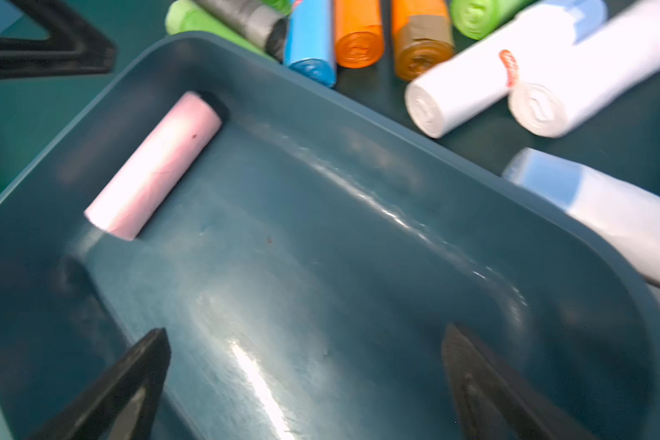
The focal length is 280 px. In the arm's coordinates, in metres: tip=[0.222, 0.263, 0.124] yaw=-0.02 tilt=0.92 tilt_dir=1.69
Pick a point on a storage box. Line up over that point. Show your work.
Storage box: at (326, 95)
Where the gripper would land: (329, 341)
Offset right in the picture: about 0.009 m
Offset up in the picture: about 0.137 m
Picture right, in the arm's axes = (cos(yaw), sin(yaw)) = (cos(-0.02), sin(-0.02)) = (1.000, -0.020)
Picture up, in the arm's axes = (-sin(yaw), cos(yaw)) = (0.020, 1.000)
Move = offset right * picture right + offset up * picture up = 0.009 * (1.000, -0.020) + 0.137 * (0.020, 1.000) = (0.012, 0.137) m
New position = tip + move = (0.222, 0.263) + (0.012, 0.137) = (0.234, 0.400) m
Length of the move = sqrt(0.012^2 + 0.137^2) = 0.138 m
Already lined up (within 0.02 m)? 0.138 >= 0.02, so no
